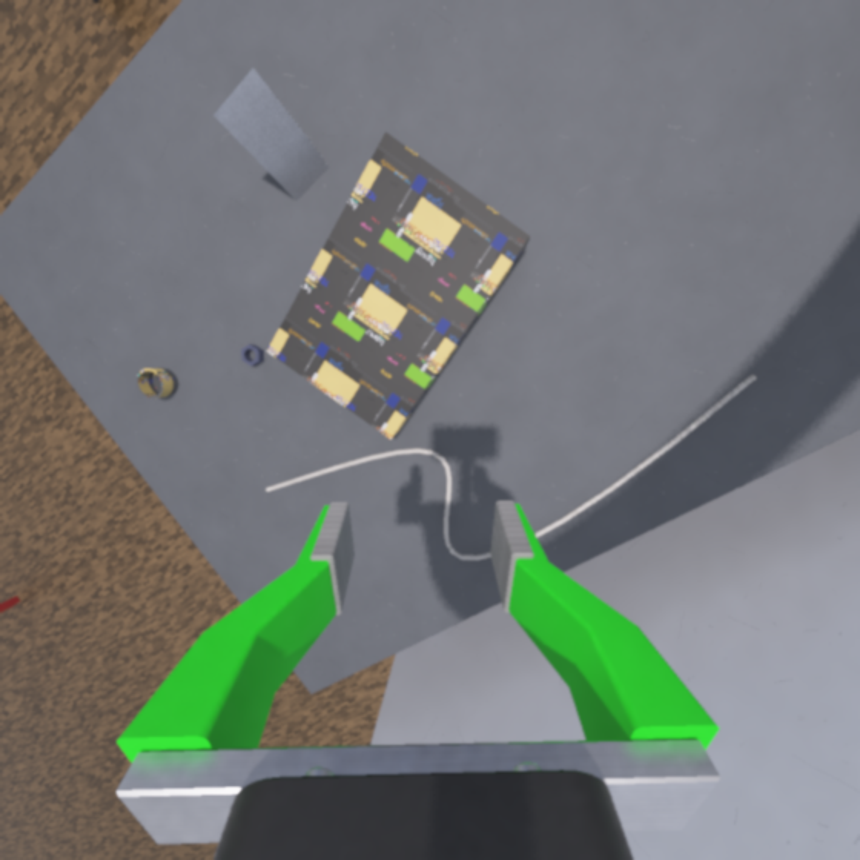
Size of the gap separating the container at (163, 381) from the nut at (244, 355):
8.9 centimeters
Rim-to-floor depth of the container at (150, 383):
1.7 centimeters
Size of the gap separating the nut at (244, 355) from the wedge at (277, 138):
14.6 centimeters
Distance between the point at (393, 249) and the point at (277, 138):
12.8 centimeters
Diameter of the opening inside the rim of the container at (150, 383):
2.8 centimeters
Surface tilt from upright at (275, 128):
25 degrees
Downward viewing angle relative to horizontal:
76 degrees
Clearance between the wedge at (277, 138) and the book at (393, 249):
4.7 centimeters
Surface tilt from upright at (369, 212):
90 degrees
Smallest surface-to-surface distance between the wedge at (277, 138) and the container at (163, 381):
22.8 centimeters
